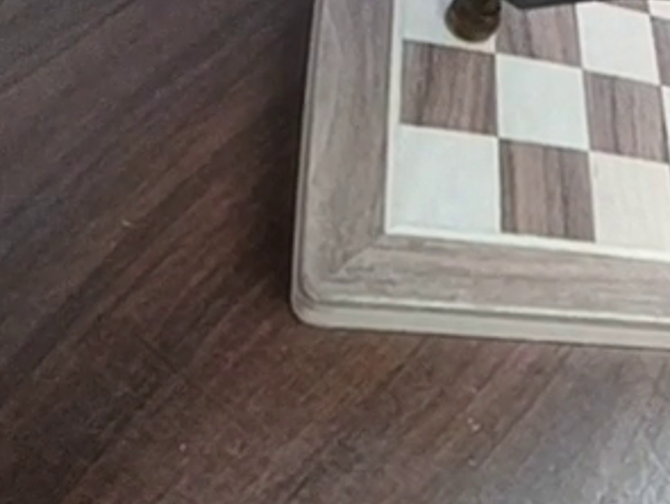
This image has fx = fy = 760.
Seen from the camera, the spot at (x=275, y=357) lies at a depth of 0.216 metres.
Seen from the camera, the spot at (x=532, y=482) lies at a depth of 0.213 metres.
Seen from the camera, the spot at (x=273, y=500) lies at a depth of 0.203 metres.
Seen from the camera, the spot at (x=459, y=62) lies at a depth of 0.228 metres.
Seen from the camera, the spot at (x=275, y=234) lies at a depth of 0.228 metres.
